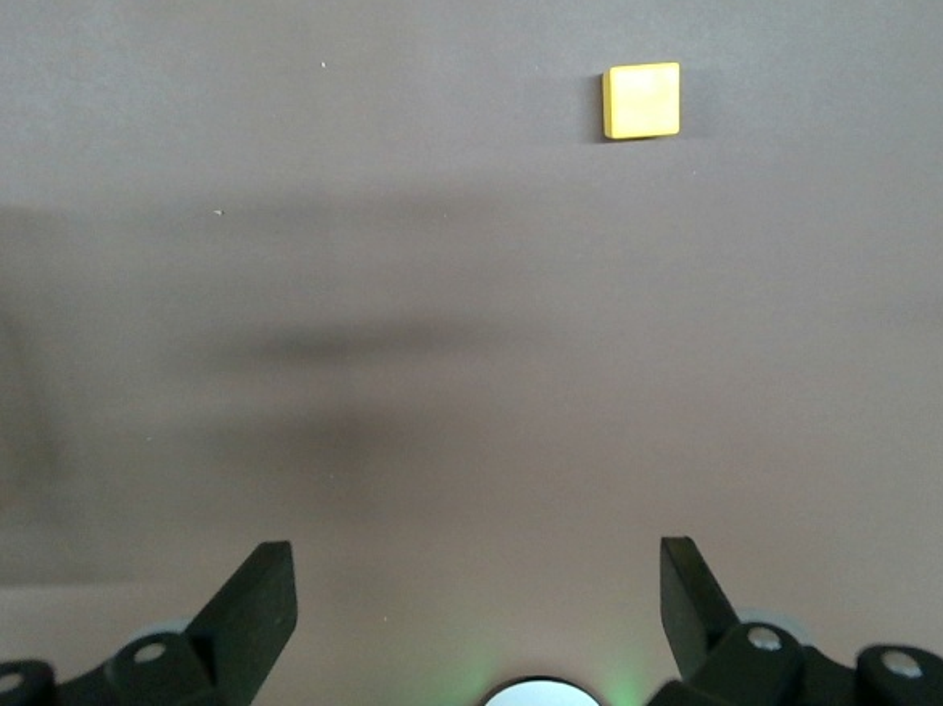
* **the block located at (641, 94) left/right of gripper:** right
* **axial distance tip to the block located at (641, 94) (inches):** 13
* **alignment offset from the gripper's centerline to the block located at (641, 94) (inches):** right 4 / up 8
